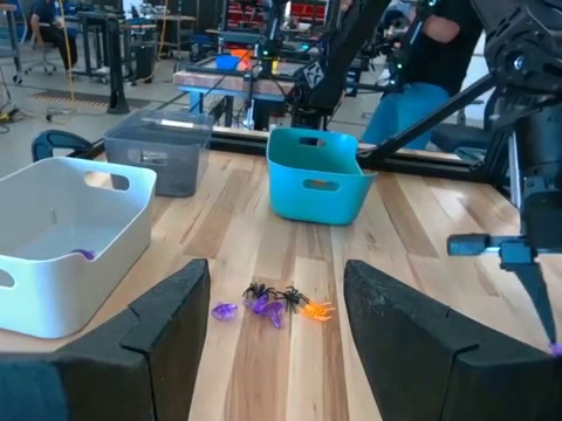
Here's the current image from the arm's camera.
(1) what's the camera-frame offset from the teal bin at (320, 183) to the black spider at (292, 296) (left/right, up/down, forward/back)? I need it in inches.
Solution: left: 2.1, down: 4.8, back: 5.1
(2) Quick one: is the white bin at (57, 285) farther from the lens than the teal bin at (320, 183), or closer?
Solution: closer
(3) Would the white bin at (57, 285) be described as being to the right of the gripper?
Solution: Nope.
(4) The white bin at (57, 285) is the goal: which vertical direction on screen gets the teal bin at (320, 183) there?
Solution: down
